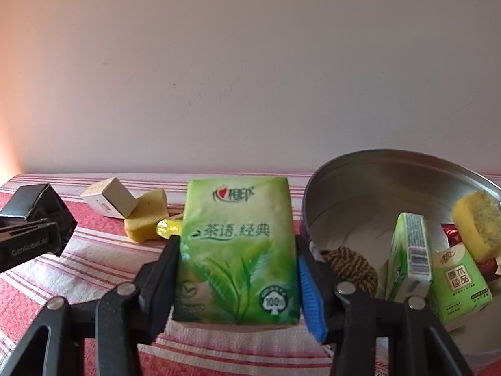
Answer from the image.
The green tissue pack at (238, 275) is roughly 5 cm across.
